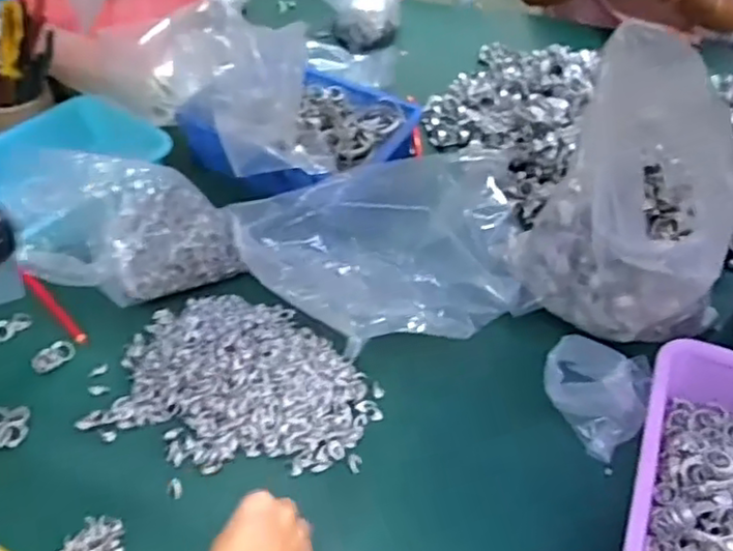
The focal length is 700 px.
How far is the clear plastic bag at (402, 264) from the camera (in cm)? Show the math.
Edges: (250, 272), (512, 211)
True span: about 31.6 cm
Span in pixels = sqrt((512 - 250)^2 + (272 - 211)^2) = 269 px
Depth = focal length * true span / span in pixels = 700 * 31.6 / 269 = 82.2 cm
